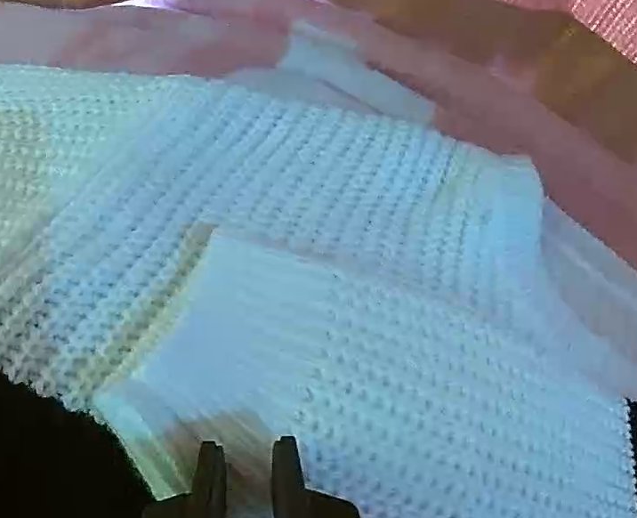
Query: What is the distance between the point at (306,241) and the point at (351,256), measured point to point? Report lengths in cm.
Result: Approximately 1.5 cm
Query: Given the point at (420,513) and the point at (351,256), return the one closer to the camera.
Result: The point at (420,513)
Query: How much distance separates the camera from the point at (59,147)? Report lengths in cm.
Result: Approximately 16.9 cm
